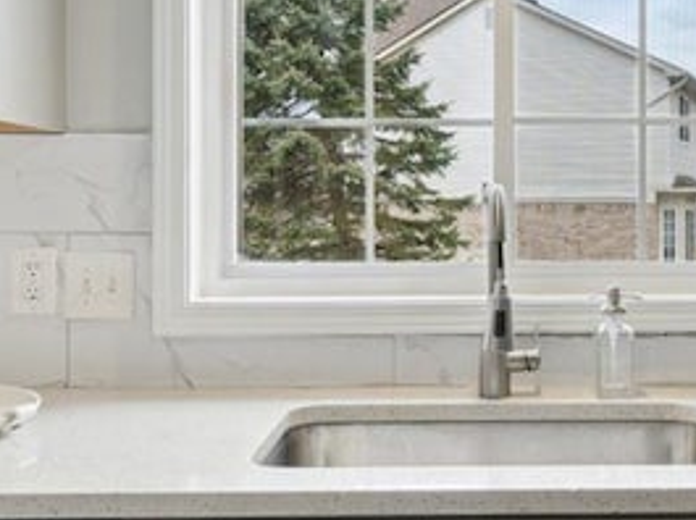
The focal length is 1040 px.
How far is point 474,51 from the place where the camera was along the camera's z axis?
204 cm

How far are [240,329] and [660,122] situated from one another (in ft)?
2.99

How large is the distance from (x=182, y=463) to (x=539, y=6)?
112 centimetres

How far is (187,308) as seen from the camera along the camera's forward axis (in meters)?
1.98

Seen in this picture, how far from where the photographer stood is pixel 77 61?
2005 mm

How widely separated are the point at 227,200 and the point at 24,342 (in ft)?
1.46

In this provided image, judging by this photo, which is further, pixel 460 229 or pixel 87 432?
pixel 460 229

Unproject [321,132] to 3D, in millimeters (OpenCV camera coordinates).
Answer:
(-48, -253, 2075)

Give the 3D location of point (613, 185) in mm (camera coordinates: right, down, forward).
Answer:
(532, -150, 2029)

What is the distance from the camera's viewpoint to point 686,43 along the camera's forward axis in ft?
6.56

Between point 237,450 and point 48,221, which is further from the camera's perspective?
point 48,221

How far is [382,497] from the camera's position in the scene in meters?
1.29

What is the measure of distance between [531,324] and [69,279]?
86cm

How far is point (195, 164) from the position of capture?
2.02 m

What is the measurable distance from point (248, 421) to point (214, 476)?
33cm

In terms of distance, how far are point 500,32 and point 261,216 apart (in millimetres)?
596

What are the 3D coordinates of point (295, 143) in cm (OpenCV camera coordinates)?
(-10, -23, 208)

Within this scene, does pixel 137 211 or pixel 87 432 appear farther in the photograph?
pixel 137 211

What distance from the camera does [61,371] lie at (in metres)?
2.03

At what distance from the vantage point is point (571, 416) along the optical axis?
1769 mm

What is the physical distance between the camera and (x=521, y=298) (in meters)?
1.97
